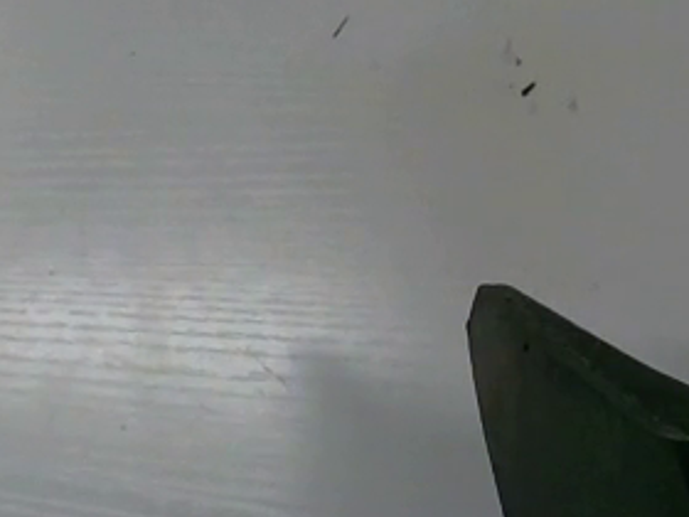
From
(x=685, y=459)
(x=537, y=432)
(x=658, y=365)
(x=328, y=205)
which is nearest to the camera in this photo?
(x=685, y=459)

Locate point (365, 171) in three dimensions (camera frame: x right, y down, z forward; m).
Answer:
(0.005, -0.024, 0.266)

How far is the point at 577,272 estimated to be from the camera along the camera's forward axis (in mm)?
252

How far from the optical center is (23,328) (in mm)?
281

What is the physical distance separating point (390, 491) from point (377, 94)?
0.105 m

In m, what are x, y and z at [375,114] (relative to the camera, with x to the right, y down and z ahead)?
(0.008, -0.040, 0.267)

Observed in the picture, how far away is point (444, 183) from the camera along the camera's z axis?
0.857 ft

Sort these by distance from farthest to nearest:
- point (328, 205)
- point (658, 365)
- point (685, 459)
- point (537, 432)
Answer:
point (328, 205), point (658, 365), point (537, 432), point (685, 459)

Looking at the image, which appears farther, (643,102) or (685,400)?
(643,102)

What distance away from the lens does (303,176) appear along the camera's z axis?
0.269m

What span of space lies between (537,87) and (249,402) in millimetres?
114

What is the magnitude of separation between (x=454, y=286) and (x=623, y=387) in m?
0.153

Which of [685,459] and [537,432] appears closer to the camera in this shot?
[685,459]

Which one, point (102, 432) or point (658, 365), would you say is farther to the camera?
point (102, 432)

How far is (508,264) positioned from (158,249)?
97 mm

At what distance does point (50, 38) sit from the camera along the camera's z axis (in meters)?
0.290

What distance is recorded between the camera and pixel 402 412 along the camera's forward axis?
10.11 inches

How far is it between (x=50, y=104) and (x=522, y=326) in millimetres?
202

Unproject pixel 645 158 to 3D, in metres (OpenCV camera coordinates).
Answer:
(0.075, -0.026, 0.252)

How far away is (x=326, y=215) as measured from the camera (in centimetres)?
26.7

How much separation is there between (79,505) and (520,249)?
0.140 meters

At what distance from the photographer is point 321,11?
0.273 meters

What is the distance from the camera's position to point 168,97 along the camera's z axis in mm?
280
